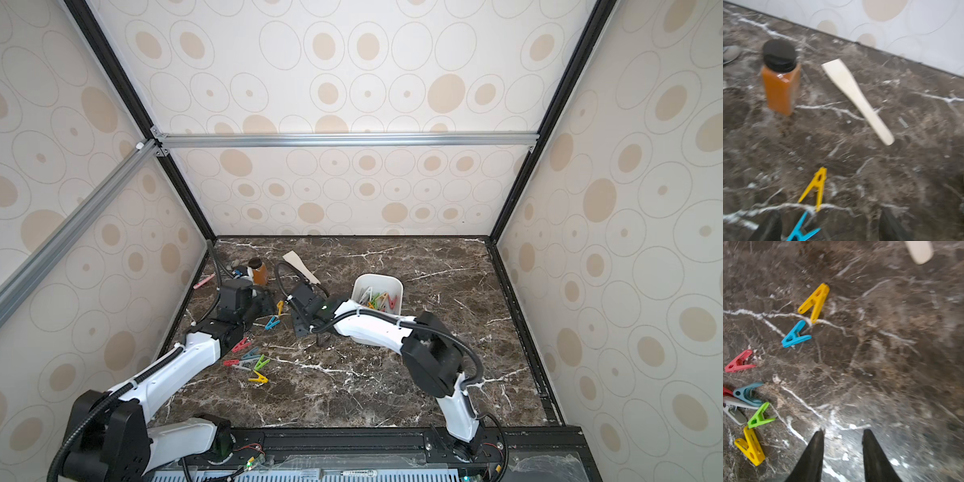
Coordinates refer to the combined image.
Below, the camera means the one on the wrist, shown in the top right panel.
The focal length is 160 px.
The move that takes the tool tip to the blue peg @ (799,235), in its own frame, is 3.8 centimeters to the left, 11.5 centimeters down and 6.0 centimeters forward.
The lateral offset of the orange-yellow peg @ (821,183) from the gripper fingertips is 1.2 centimeters to the left.
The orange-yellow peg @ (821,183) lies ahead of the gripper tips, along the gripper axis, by 11.5 centimeters.
